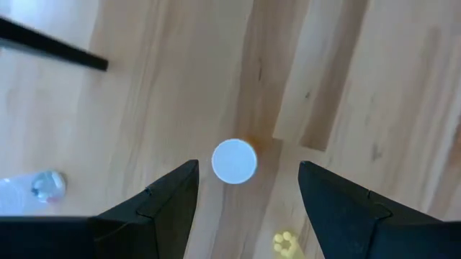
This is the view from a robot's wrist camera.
Quick one: depth of the upright white-capped orange bottle at pixel 235,160? Roughly is fine.
Approximately 5 in

What would you say the width of the upright white-capped orange bottle at pixel 235,160 is? Roughly is fine.
Approximately 1 in

